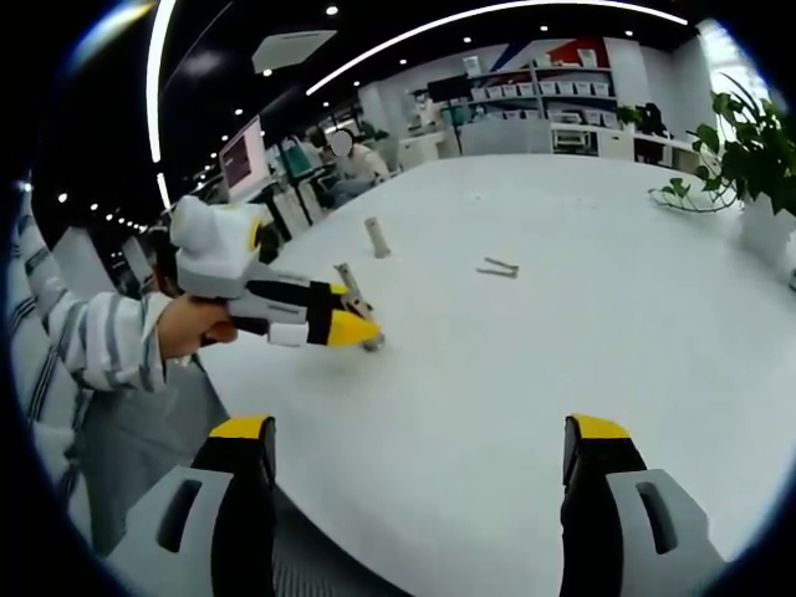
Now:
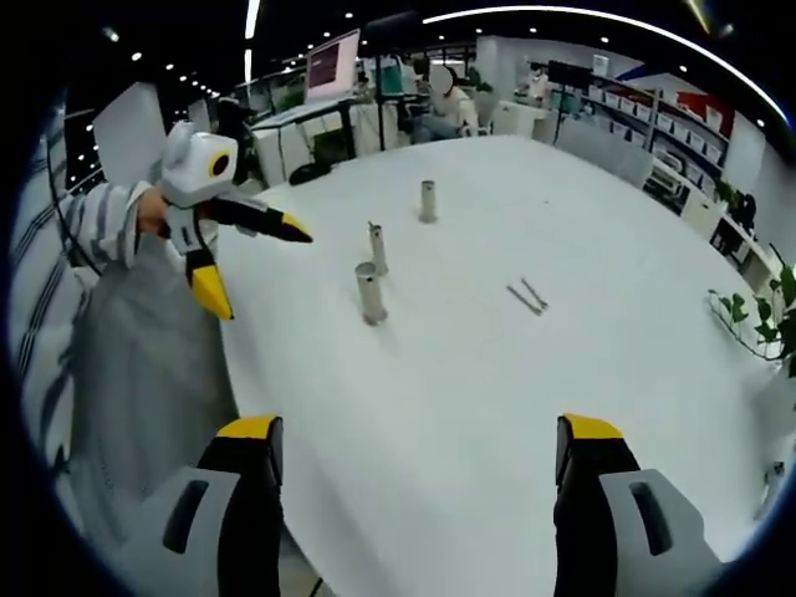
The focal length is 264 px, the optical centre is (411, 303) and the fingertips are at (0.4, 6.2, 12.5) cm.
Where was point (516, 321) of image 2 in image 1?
[497, 291]
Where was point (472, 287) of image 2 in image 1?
[447, 284]
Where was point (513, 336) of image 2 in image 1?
[501, 302]
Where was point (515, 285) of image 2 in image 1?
[483, 266]
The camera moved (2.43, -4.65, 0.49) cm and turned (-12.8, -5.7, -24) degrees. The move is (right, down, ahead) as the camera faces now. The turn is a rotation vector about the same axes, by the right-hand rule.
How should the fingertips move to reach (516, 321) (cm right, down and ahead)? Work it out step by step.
Same point in image 1: (497, 291)
Lens distortion: small
Corrected for the turn = (497, 291) rotated by (12.8, 5.7, 24) degrees = (538, 275)
Parallax in y = 275 - 321 = -46 px
Pixels from centre = 275 - 303 = -28 px
Depth = (focal length * move down - pixels from centre * move ahead) / parallax = (264 * (-4.65) - (-28) * 0.49) / (-46) = (-1227.6 - (-13.72)) / (-46) = -1213.88 / (-46) = 26.4 cm
Right of the camera ~ 11.1 cm
Down from the camera ~ 1.9 cm
From the fingertips = (right, down, depth) - fingertips = (11.1, 1.9, 26.4) - (0.4, 6.2, 12.5) = (10.7, -4.3, 13.9) cm
Would the fingertips close on that exact spot? no
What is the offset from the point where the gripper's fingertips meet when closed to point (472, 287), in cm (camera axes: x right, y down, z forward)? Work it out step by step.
Same point in image 1: (447, 284)
Lens distortion: small
Corrected for the turn = (447, 284) rotated by (12.8, 5.7, 24) degrees = (493, 247)
Parallax in y = 247 - 287 = -40 px
Pixels from centre = 247 - 303 = -56 px
Depth = (focal length * move down - pixels from centre * move ahead) / parallax = (264 * (-4.65) - (-56) * 0.49) / (-40) = (-1227.6 - (-27.44)) / (-40) = -1200.16 / (-40) = 30.0 cm
Right of the camera = (x - centre x) * depth / focal length = (472 - 411) * 30.0 / 264 = 6.9 cm
Down from the camera = (y - centre y) * depth / focal length = (287 - 303) * 30.0 / 264 = -1.8 cm
From the fingertips = (right, down, depth) - fingertips = (6.9, -1.8, 30.0) - (0.4, 6.2, 12.5) = (6.5, -8.0, 17.5) cm
Would the fingertips close on that exact spot? no
